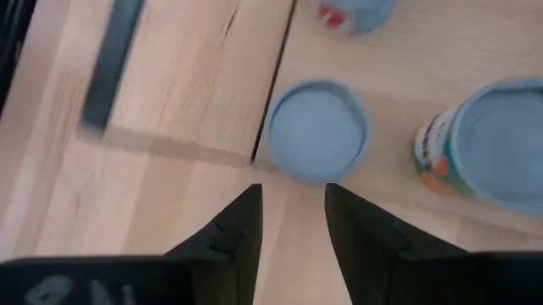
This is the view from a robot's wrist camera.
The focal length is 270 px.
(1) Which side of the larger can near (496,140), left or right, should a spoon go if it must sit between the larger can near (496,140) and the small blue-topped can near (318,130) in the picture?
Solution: left
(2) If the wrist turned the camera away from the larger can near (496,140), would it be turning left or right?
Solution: left
